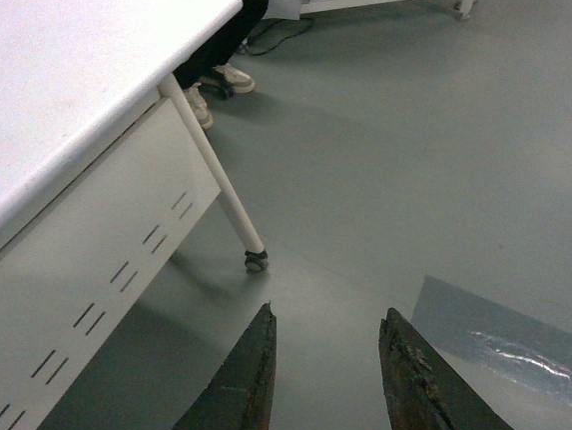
farther from camera: pixel x=14, y=139 or the castor leg @ x=256, y=262?
the castor leg @ x=256, y=262

Please report the distance between the lens and pixel x=157, y=254. (in inches)
31.5 in

How far back from the lens is pixel x=441, y=359 in inches?
3.0 in

depth of pixel x=502, y=319
(in inches)
41.3 in

What's the range from the camera to pixel x=79, y=192 in inches?
24.3 in

Find out if pixel x=35, y=23 is farther than 10 in from the camera
True or false?
true

Are the camera and pixel x=11, y=154 separated by more than 40 in? True or false?
false

